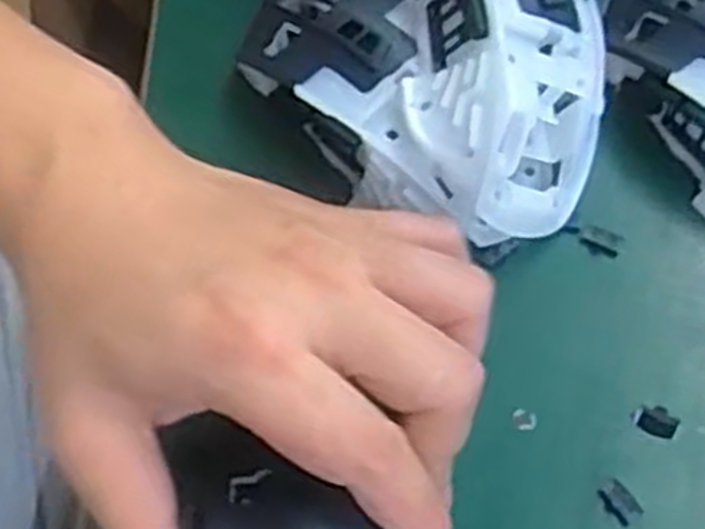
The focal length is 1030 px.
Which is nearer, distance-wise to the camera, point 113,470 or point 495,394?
point 113,470

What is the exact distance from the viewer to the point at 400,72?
32.3 cm

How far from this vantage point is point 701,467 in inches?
12.06

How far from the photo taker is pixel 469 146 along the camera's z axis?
307 mm

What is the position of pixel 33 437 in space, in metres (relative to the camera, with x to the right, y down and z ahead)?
(-0.126, 0.068, 0.411)

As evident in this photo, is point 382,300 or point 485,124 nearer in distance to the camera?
point 382,300

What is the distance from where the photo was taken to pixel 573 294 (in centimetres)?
33.1

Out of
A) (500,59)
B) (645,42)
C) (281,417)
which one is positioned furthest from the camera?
(645,42)

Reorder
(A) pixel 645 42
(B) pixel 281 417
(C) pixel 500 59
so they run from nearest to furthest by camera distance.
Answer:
1. (B) pixel 281 417
2. (C) pixel 500 59
3. (A) pixel 645 42

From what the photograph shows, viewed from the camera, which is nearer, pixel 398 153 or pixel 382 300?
pixel 382 300

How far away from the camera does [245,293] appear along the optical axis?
26.2cm

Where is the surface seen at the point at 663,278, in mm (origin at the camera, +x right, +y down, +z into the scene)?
(101, 5, 330)

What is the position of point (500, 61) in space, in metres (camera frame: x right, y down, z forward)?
(0.044, -0.060, 0.302)

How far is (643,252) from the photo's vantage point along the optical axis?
1.096 ft

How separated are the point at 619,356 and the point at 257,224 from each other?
0.122m

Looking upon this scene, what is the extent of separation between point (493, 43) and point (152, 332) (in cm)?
12.8

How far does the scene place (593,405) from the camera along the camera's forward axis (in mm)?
316

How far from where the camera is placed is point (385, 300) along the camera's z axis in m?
0.276

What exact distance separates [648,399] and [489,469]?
53 millimetres

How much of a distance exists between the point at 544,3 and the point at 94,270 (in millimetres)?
154

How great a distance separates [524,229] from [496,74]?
0.049 meters

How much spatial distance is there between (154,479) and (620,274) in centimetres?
16.0

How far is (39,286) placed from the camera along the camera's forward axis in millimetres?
283
